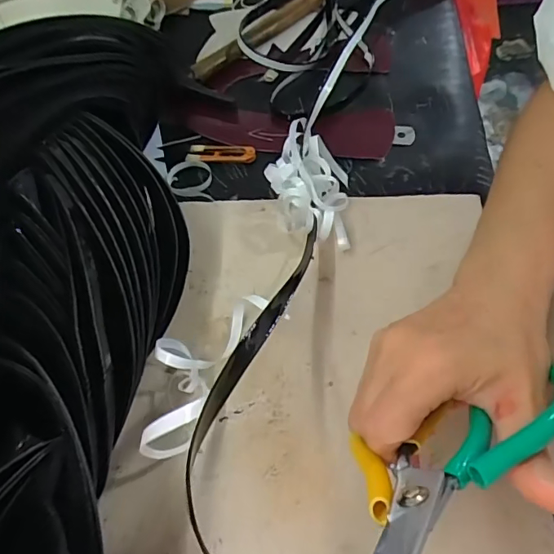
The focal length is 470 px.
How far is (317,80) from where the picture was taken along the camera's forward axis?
1.808 ft

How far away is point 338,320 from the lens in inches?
14.48

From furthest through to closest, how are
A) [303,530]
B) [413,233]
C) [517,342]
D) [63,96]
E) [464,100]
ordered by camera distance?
[464,100]
[413,233]
[63,96]
[303,530]
[517,342]

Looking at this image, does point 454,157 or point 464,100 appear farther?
point 464,100

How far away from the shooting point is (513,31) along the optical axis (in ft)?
6.212

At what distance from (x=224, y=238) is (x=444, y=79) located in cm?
33.8

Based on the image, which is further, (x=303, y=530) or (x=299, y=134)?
(x=299, y=134)

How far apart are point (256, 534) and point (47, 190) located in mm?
263

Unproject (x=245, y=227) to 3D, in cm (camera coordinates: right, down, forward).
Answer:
(-2.8, -4.5, 42.3)

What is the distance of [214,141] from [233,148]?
0.026m

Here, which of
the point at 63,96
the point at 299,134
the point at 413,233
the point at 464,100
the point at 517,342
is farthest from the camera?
the point at 464,100

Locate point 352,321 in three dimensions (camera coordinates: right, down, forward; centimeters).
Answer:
(5.9, 3.4, 36.6)

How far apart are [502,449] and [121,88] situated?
38.8 centimetres

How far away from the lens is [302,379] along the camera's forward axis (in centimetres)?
34.8

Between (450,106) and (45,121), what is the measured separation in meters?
0.413

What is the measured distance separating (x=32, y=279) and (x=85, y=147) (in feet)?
0.374

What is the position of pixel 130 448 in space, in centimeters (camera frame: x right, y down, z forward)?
(-10.5, 12.3, 33.3)

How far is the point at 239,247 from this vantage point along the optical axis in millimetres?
410

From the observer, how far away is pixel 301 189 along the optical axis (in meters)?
0.382

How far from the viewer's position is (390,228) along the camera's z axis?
1.338 feet

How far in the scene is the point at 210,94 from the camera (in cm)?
52.9

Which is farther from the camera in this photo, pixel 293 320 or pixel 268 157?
pixel 268 157

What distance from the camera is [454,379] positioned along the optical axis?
0.212 m
